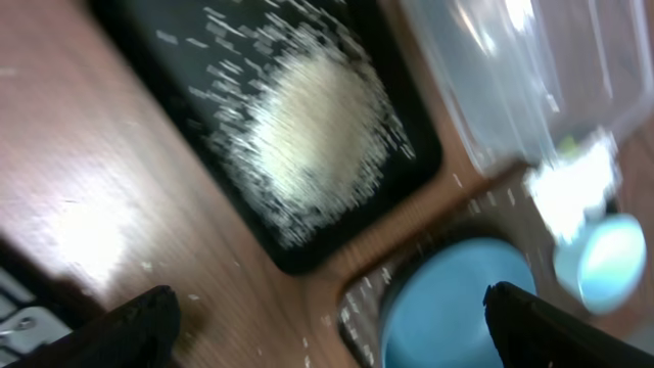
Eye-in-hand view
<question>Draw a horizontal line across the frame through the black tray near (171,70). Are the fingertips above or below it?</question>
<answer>Below</answer>
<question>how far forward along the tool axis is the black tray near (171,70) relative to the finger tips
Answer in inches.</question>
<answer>Roughly 7.9 inches</answer>
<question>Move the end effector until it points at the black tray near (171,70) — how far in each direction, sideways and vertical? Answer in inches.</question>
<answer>4.9 inches left, then 1.5 inches up</answer>
